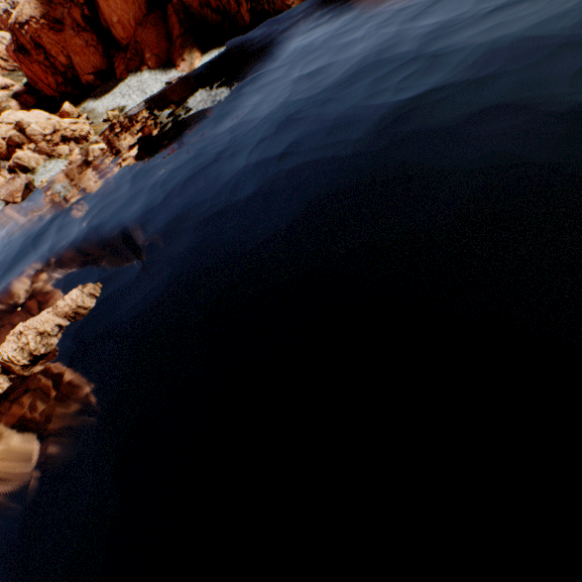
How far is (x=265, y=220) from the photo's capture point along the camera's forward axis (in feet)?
48.1

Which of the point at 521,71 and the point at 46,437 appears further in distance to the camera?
the point at 521,71

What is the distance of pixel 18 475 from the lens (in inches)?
434

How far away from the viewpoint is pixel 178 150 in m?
25.8

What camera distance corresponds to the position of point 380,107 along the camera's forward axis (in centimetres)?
1685

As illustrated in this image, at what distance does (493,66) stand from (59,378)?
2402 cm

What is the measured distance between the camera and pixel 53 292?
1877 centimetres

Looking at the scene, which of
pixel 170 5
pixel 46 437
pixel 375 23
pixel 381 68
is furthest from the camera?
pixel 170 5

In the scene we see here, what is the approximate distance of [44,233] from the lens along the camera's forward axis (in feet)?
86.8

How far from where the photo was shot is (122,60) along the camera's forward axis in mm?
51055

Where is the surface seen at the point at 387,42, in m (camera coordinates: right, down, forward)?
(6.67, -17.24, 22.20)

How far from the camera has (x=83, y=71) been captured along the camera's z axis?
58.8 metres

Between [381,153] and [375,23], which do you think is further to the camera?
[375,23]

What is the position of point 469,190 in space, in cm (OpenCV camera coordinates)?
(609, -342, 1085)

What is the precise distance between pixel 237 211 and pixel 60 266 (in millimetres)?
13294

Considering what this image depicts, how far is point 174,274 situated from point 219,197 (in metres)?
5.55

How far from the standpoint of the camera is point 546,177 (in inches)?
389

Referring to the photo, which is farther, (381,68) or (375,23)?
(375,23)

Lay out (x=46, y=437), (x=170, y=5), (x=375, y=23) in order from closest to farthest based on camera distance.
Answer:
(x=46, y=437), (x=375, y=23), (x=170, y=5)

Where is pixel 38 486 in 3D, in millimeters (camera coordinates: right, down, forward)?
(-8317, 6426, 10388)

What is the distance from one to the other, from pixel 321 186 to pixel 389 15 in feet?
70.6

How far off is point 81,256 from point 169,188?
7.07m

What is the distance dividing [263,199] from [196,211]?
443 centimetres
